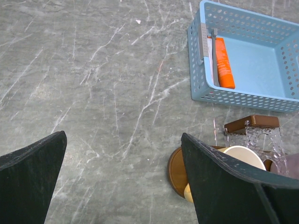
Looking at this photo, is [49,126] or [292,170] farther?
[292,170]

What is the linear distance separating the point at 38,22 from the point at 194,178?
17.01 inches

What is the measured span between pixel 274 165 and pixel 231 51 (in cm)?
30.2

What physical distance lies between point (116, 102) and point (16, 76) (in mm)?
188

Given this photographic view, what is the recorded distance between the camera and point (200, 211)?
4.41 inches

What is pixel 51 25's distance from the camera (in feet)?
1.305

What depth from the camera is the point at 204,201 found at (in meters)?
0.105

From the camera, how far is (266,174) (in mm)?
79

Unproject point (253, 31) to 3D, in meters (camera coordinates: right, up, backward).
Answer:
(0.261, 0.202, -0.531)

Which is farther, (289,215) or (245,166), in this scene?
(245,166)

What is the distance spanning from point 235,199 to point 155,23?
47.8 centimetres

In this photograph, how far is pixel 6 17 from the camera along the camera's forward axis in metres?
0.372

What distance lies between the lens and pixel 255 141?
1.192 feet

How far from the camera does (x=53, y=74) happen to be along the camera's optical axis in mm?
369

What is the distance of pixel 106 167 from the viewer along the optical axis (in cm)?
35.0

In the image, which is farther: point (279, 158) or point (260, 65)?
point (260, 65)

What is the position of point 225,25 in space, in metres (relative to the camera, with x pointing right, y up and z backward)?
(0.184, 0.209, -0.506)
